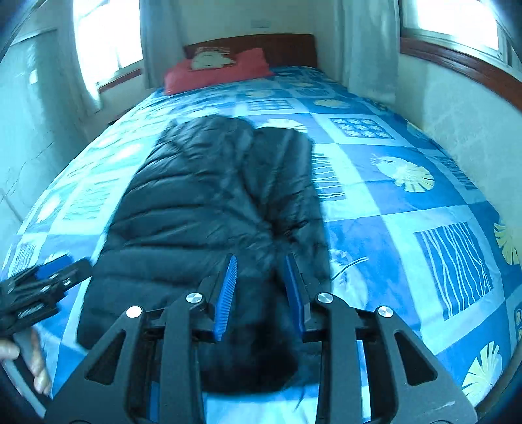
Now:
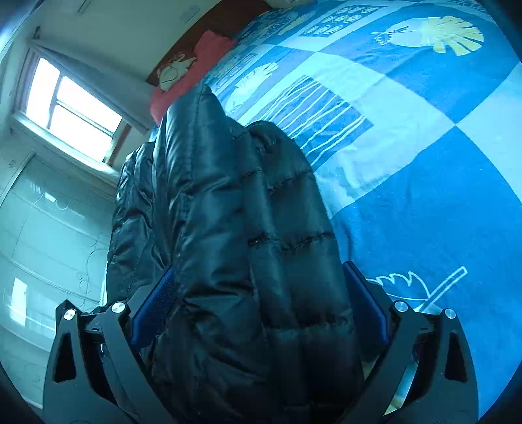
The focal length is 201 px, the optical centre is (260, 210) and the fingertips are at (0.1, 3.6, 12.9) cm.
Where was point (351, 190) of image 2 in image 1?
[328, 217]
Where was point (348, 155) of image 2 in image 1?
[331, 204]
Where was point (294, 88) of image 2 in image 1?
[314, 157]
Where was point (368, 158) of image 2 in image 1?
[339, 209]
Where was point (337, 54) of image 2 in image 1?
[346, 154]
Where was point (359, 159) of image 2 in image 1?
[335, 208]
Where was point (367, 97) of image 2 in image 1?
[349, 186]
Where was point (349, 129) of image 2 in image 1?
[335, 195]
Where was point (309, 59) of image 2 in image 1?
[329, 144]
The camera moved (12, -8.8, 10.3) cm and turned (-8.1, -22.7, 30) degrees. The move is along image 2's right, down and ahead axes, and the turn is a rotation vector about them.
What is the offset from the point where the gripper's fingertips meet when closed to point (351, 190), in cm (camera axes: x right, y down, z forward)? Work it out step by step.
In image 1: (328, 217)
Lens distortion: small
With the camera's turn undone = (328, 217) rotated by (8.1, 22.7, -30) degrees = (419, 118)
Disparity in y = 118 − 190 = -72 px
Pixels from centre = 118 − 210 = -92 px
Depth = (focal length × move down − pixels from centre × move ahead) ÷ disparity = (201 × (-8.8) − (-92) × 10.3) ÷ (-72) = (-1768.8 − (-947.6)) ÷ (-72) = -821.2 ÷ (-72) = 11.4 cm
Right of the camera ≈ 5.6 cm
Down from the camera ≈ -1.2 cm
From the fingertips = (right, down, depth) − fingertips = (5.6, -1.2, 11.4) − (0.1, 3.6, 12.9) = (5.5, -4.8, -1.5) cm
Between the fingers? no
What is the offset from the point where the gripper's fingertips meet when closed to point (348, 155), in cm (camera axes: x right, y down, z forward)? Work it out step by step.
In image 1: (331, 204)
Lens distortion: small
With the camera's turn undone = (331, 204) rotated by (8.1, 22.7, -30) degrees = (415, 101)
Disparity in x = 415 − 348 = 67 px
Pixels from centre = 415 − 260 = 155 px
Depth = (focal length × move right − pixels from centre × move ahead) ÷ disparity = (201 × 12 − 155 × 10.3) ÷ 67 = (2412 − 1596.5) ÷ 67 = 815.5 ÷ 67 = 12.2 cm
Right of the camera ≈ 5.9 cm
Down from the camera ≈ -3.7 cm
From the fingertips = (right, down, depth) − fingertips = (5.9, -3.7, 12.2) − (0.1, 3.6, 12.9) = (5.8, -7.3, -0.7) cm
Between the fingers? no
